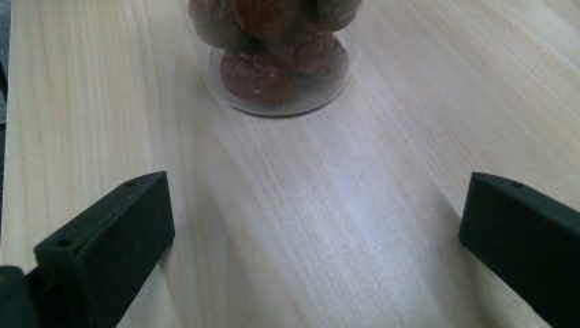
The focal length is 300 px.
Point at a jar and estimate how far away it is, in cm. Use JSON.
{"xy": [277, 47], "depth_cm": 9.3}
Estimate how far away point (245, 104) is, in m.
0.113
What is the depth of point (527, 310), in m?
0.086
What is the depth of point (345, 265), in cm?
9.2
